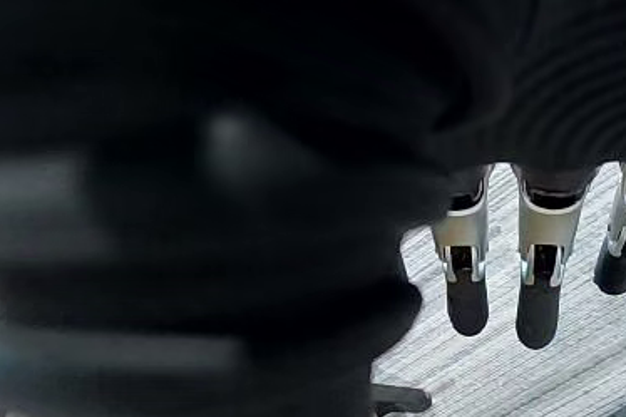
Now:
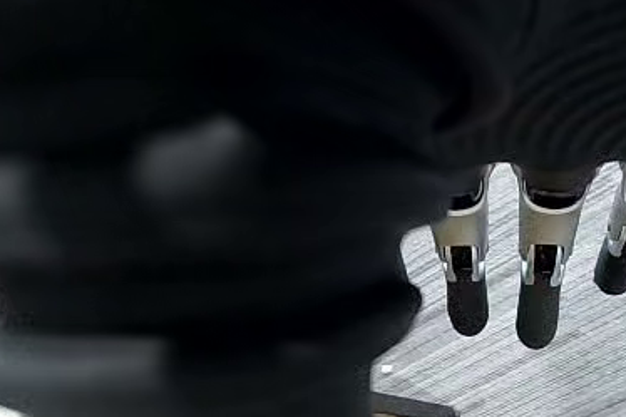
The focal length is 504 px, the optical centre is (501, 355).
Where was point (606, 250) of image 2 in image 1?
on the gripper
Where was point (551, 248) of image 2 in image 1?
on the gripper
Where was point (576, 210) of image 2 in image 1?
on the gripper
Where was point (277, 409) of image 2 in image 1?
on the gripper
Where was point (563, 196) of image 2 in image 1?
on the gripper
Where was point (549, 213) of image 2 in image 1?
on the gripper
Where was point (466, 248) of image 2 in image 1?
on the gripper
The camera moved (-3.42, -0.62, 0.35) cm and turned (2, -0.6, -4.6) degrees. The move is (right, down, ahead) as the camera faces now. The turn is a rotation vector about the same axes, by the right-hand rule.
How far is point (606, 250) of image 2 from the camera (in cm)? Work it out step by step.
In image 1: it moves with the camera, so can't triangulate
Estimated depth: about 16.8 cm
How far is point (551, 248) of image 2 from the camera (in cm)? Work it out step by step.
In image 1: it moves with the camera, so can't triangulate
Estimated depth: about 15.2 cm
